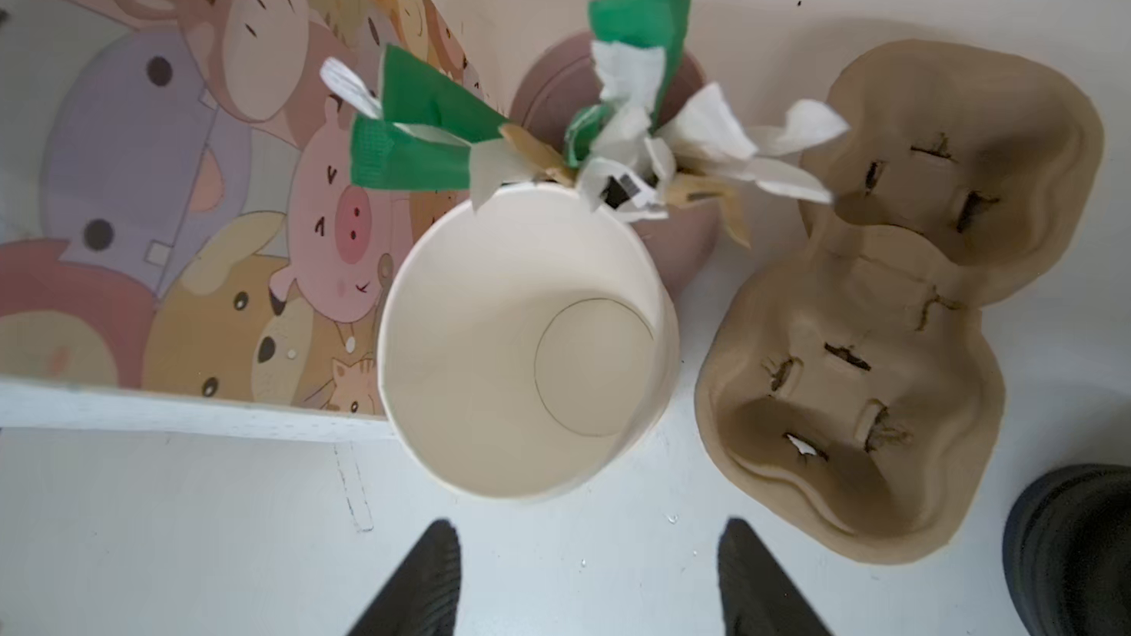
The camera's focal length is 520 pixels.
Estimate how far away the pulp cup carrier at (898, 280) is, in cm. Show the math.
Real span ≈ 21.5 cm
Edge pixels: (800, 529), (990, 50)
Span in pixels = √((990 − 800)² + (529 − 50)²) = 515 px
Depth = focal length × real span ÷ span in pixels = 520 × 21.5 ÷ 515 = 21.7 cm
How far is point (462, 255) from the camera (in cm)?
18.1
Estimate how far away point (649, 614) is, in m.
0.26
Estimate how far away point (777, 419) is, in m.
0.25
